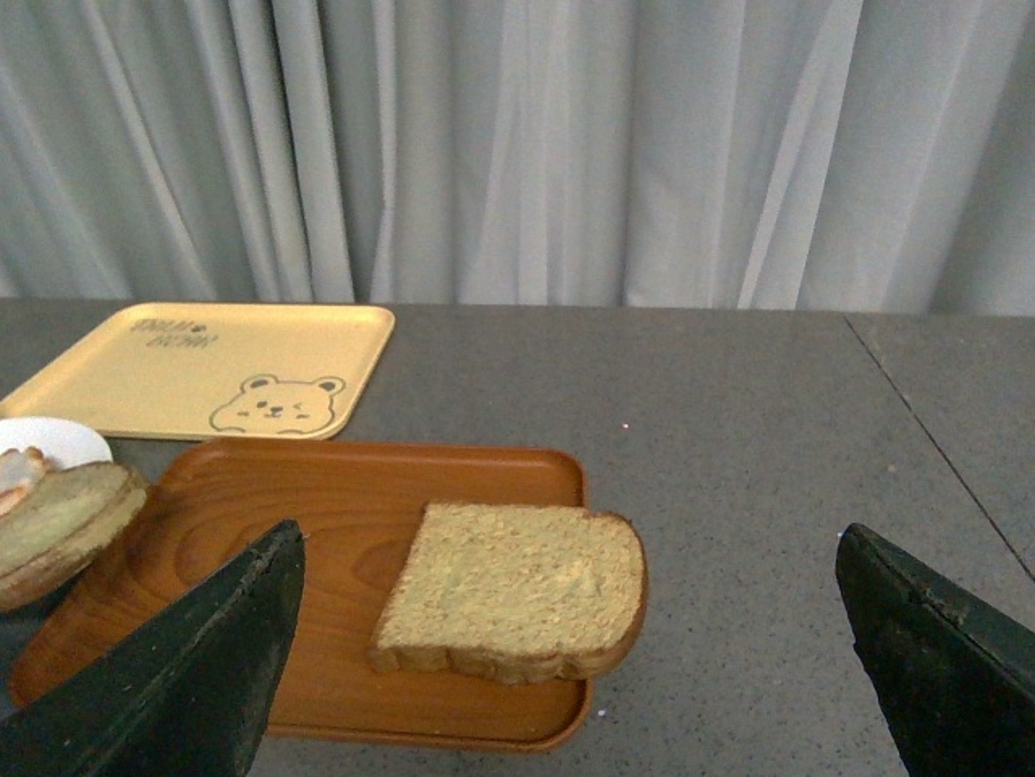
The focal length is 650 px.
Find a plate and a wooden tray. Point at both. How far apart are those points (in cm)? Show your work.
Plate: pixel (167, 371), depth ~ 61.2 cm
Wooden tray: pixel (353, 494), depth ~ 46.4 cm
Offset in the image plane ~ 23.6 cm
Depth offset = 61.2 - 46.4 = 14.8 cm
Straight-line distance = sqrt(offset in the image plane**2 + depth offset**2) = sqrt(23.6**2 + 14.8**2) = 27.9 cm
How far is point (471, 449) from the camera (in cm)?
49.0
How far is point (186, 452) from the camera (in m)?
0.49
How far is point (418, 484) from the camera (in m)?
0.47
